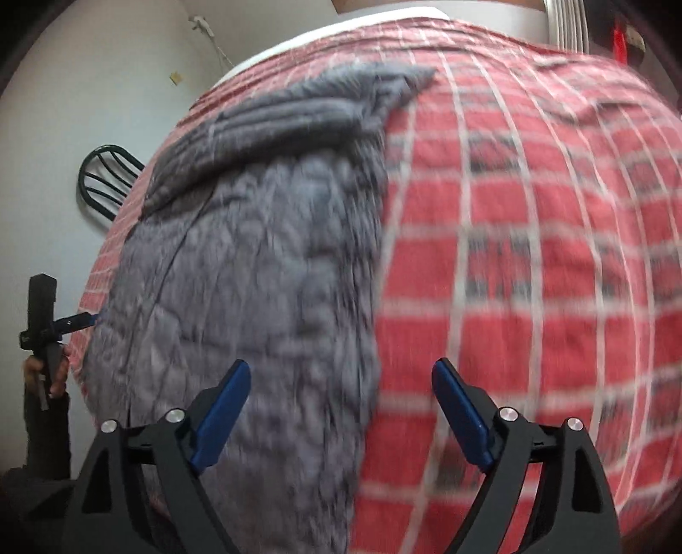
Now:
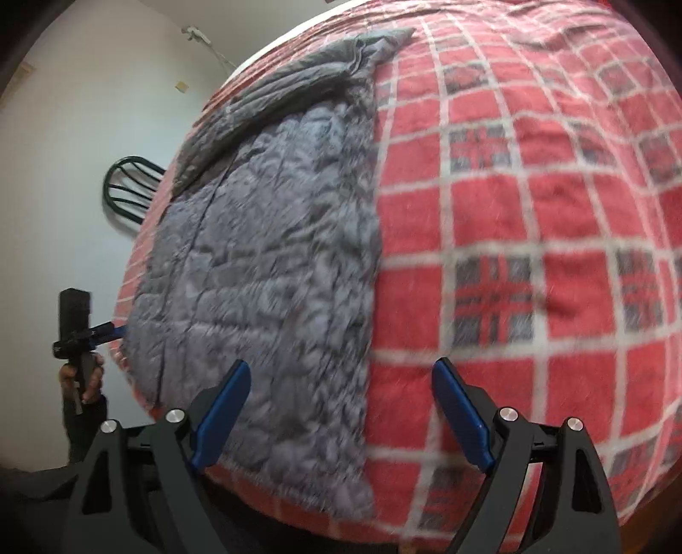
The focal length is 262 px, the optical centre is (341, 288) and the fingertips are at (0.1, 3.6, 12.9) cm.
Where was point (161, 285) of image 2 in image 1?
[123, 329]
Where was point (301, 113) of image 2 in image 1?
[294, 159]
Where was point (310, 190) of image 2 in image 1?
[298, 289]
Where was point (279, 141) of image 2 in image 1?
[265, 196]
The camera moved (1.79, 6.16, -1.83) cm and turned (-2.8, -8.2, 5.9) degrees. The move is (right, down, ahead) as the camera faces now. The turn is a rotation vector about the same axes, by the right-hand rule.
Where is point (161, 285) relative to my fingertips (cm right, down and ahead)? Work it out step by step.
Match in image 1: (123, 329)
Lens distortion: too large to triangulate
Estimated depth ≈ 27.0 cm
Right of the camera ≈ -22.5 cm
Down from the camera ≈ -0.4 cm
From the fingertips = (right, down, depth) - fingertips = (-22.5, -0.4, 27.0) - (0.1, 3.6, 12.9) = (-22.6, -4.0, 14.1) cm
Between the fingers? no
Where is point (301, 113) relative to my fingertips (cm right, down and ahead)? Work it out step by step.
Match in image 1: (294, 159)
Lens distortion: too large to triangulate
Estimated depth ≈ 21.7 cm
Right of the camera ≈ -4.1 cm
Down from the camera ≈ -17.6 cm
From the fingertips = (right, down, depth) - fingertips = (-4.1, -17.6, 21.7) - (0.1, 3.6, 12.9) = (-4.2, -21.2, 8.8) cm
Between the fingers? no
